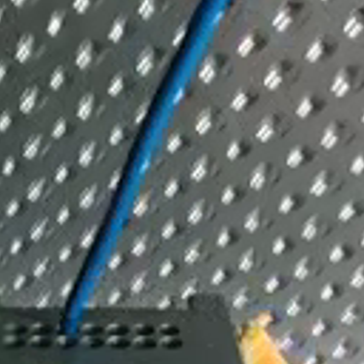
1. Q: distance between point (64, 186) and the grey connector at (92, 351)?
They're about 195 mm apart.
2. Which has more distance from the camera: point (83, 109) or the grey connector at (92, 351)?
Point (83, 109) lies farther out.
3. How far is point (64, 186) from me, looking through this camera?
311 mm from the camera.
4. which of point (280, 41) and point (143, 223) does the camera see from farther away
Point (143, 223), it's more distant.
5. At what distance from the camera does point (154, 294) appear?
340 mm, roughly.
6. Need the farther of point (58, 317) and point (183, 197) from the camera.
Probably point (183, 197).
7. Kindly provide the distance between point (154, 294) and point (183, 197).
Roughly 52 mm.
